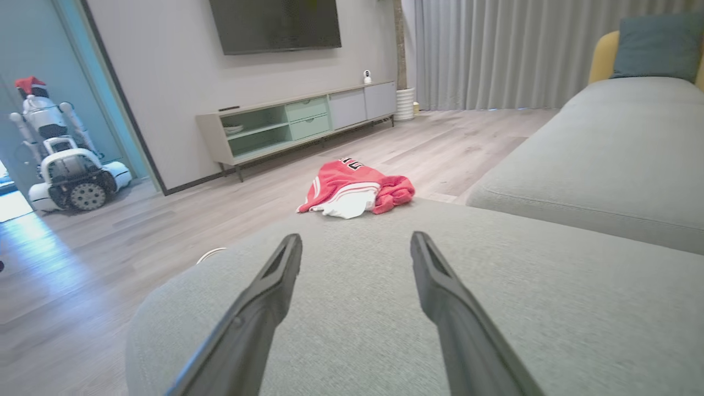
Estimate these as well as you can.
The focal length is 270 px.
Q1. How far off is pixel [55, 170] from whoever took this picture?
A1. roughly 184 cm

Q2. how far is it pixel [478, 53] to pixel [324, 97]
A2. roughly 214 cm

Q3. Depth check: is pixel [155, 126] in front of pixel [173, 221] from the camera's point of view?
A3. no

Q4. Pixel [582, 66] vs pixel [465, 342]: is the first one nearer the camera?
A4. no

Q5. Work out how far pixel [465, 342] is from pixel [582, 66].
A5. roughly 379 cm

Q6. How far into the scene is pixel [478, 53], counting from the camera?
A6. roughly 321 cm

